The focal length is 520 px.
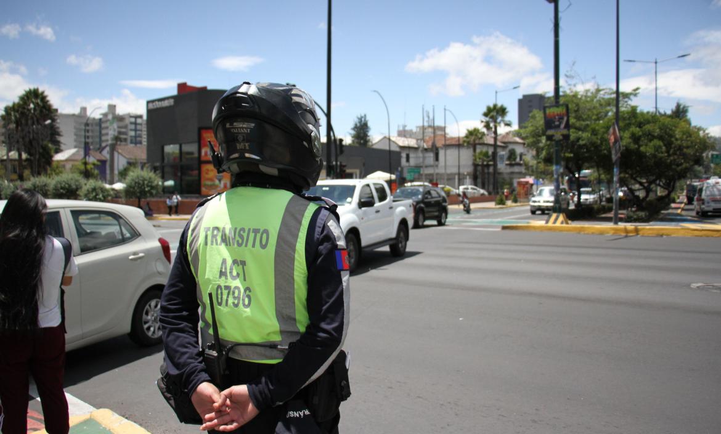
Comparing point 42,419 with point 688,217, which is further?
point 688,217

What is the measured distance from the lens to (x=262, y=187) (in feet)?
6.50

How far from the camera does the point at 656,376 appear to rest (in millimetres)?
4602

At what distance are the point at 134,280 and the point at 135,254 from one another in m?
0.26

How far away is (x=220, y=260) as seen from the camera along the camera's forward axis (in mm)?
1878

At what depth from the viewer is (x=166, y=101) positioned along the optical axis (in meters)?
41.2

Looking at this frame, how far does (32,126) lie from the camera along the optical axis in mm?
47969

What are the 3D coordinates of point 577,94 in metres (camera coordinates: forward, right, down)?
(25.61, 10.73, -6.07)

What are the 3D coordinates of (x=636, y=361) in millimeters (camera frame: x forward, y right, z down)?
(4984, 2657, 1389)

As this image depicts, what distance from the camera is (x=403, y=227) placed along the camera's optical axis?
12.8 m

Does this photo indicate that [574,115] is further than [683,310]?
Yes

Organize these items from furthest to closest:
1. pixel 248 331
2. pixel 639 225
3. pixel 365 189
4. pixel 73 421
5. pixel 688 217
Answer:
pixel 688 217, pixel 639 225, pixel 365 189, pixel 73 421, pixel 248 331

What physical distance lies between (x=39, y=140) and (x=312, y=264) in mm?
56223

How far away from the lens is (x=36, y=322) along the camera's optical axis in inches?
118

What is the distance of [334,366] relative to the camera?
1.88 metres

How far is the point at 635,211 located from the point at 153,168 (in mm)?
36396

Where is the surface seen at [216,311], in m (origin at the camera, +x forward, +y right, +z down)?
(1.87, -0.52, 0.34)

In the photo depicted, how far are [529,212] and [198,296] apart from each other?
34060 millimetres

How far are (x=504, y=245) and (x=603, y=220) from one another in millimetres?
10819

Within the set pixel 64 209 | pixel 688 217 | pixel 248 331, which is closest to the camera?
pixel 248 331

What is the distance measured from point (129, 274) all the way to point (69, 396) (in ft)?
4.33

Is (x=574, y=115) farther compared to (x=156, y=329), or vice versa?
(x=574, y=115)

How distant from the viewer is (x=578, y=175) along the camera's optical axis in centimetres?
2489
